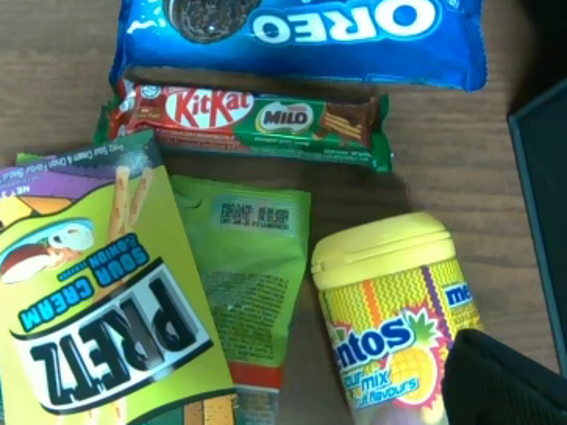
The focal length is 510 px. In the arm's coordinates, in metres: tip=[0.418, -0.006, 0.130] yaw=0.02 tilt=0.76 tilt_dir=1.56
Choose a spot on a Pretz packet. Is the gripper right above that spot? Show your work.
Pretz packet: at (116, 380)
Spot straight below the gripper: (197, 347)
Gap right in the picture: about -0.028 m
Gap up in the picture: about -0.011 m
Picture right, in the arm's axes = (cos(yaw), sin(yaw)) = (cos(0.02), sin(0.02)) = (1.000, 0.020)
Picture up, in the arm's axes = (-sin(yaw), cos(yaw)) = (-0.020, 1.000)
Move = gap right * picture right + gap up * picture up = -0.028 * (1.000, 0.020) + (-0.011) * (-0.020, 1.000) = (-0.028, -0.012) m
Target = tip + move = (0.418, -0.006) + (-0.028, -0.012) = (0.390, -0.018) m
Distance to move = sqrt((-0.028)^2 + (-0.012)^2) = 0.030 m
Lined up (within 0.02 m)? 0.030 >= 0.02, so no
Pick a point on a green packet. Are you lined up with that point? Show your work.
Green packet: at (244, 221)
Spot straight below the gripper: (197, 347)
Gap right in the picture: about 0.022 m
Gap up in the picture: about 0.056 m
Picture right, in the arm's axes = (cos(yaw), sin(yaw)) = (cos(0.02), sin(0.02)) = (1.000, 0.020)
Picture up, in the arm's axes = (-sin(yaw), cos(yaw)) = (-0.020, 1.000)
Move = gap right * picture right + gap up * picture up = 0.022 * (1.000, 0.020) + 0.056 * (-0.020, 1.000) = (0.021, 0.056) m
Target = tip + move = (0.418, -0.006) + (0.021, 0.056) = (0.439, 0.050) m
Distance to move = sqrt(0.021^2 + 0.056^2) = 0.060 m
Lined up (within 0.02 m)? 0.060 >= 0.02, so no
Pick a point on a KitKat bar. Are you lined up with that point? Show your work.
KitKat bar: at (213, 121)
Spot straight below the gripper: (197, 347)
Gap right in the picture: about 0.006 m
Gap up in the picture: about 0.099 m
Picture right, in the arm's axes = (cos(yaw), sin(yaw)) = (cos(0.02), sin(0.02)) = (1.000, 0.020)
Picture up, in the arm's axes = (-sin(yaw), cos(yaw)) = (-0.020, 1.000)
Move = gap right * picture right + gap up * picture up = 0.006 * (1.000, 0.020) + 0.099 * (-0.020, 1.000) = (0.004, 0.099) m
Target = tip + move = (0.418, -0.006) + (0.004, 0.099) = (0.422, 0.093) m
Distance to move = sqrt(0.004^2 + 0.099^2) = 0.099 m
Lined up (within 0.02 m)? 0.099 >= 0.02, so no
